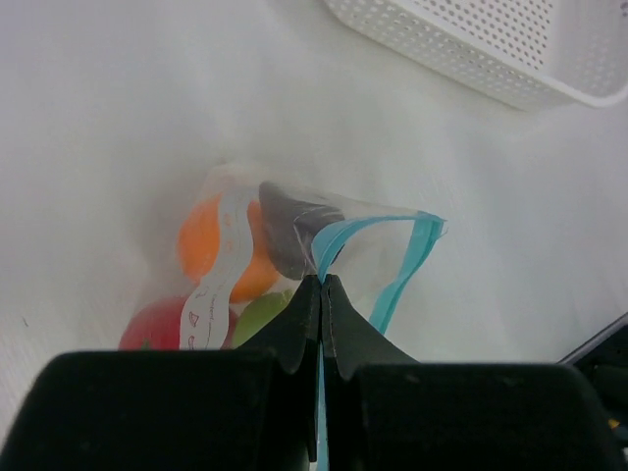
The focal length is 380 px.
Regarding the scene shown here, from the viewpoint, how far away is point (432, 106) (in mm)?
393

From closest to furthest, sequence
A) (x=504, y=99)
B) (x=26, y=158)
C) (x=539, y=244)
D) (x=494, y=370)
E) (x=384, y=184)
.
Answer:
(x=494, y=370) < (x=26, y=158) < (x=384, y=184) < (x=504, y=99) < (x=539, y=244)

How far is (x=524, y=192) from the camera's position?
1.418 feet

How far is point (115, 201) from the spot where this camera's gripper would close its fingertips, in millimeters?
218

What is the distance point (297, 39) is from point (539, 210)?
0.325 meters

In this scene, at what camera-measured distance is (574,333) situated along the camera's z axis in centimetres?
45.4

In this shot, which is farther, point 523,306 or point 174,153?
point 523,306

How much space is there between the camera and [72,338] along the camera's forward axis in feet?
0.920

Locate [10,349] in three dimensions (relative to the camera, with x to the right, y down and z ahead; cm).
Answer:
(-21.8, 8.0, 26.7)

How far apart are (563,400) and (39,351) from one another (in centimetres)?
33.5

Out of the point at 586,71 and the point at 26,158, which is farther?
the point at 586,71

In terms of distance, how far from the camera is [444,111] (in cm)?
39.8

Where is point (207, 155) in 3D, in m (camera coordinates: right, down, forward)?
(-0.092, -0.067, 0.317)

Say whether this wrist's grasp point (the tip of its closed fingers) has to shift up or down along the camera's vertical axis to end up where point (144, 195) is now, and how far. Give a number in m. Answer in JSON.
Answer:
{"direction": "up", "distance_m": 0.051}

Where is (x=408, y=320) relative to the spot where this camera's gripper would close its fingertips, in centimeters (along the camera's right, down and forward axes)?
(8.7, 6.4, 22.8)

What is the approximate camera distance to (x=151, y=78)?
0.998ft

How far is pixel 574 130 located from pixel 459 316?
0.278m

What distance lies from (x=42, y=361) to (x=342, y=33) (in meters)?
0.370

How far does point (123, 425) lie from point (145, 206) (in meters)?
0.297

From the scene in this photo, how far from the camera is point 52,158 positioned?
0.279 metres

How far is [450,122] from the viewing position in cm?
40.1

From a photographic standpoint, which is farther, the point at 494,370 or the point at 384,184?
the point at 384,184

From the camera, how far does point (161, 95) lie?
0.306 m

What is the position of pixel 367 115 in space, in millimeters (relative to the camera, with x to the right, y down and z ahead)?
(47, -116, 368)

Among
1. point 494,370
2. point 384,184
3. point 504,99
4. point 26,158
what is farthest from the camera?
point 504,99

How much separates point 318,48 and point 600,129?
1.248 ft

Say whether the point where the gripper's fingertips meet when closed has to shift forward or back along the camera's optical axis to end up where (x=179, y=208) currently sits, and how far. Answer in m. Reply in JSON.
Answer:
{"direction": "forward", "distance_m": 0.159}
